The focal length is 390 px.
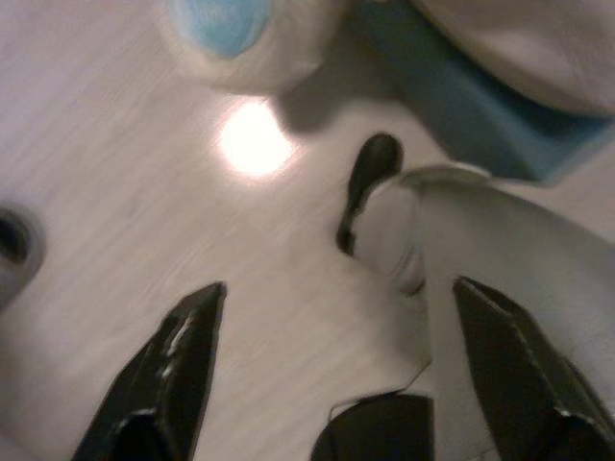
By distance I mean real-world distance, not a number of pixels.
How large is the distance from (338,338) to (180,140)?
388 mm

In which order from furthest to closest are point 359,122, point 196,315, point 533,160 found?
point 359,122 → point 533,160 → point 196,315

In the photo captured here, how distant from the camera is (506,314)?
0.088 meters

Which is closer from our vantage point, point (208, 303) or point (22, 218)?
point (208, 303)

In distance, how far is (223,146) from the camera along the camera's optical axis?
0.575 m

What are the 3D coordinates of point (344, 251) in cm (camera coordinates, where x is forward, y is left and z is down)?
(54.8, -4.8, 3.0)

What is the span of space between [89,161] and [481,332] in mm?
629

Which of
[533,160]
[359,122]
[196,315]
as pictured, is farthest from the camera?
[359,122]

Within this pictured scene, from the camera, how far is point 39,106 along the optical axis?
57.3cm

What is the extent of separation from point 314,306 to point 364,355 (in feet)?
0.370

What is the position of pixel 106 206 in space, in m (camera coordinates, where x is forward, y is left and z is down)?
(0.596, 0.312, -0.035)

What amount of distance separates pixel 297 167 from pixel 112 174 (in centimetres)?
27.8

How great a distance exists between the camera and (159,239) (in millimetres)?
603

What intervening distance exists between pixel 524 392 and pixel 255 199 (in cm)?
53.2

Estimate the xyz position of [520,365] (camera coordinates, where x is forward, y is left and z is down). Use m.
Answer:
(0.079, -0.043, 0.028)

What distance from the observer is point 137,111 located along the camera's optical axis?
0.566 metres

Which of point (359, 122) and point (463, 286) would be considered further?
point (359, 122)

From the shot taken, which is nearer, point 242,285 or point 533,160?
point 533,160

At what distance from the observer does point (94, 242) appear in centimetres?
60.8

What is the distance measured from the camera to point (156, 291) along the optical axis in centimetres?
61.8

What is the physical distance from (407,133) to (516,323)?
0.511 m

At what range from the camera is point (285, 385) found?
0.641 meters

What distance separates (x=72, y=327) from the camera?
63.5 centimetres
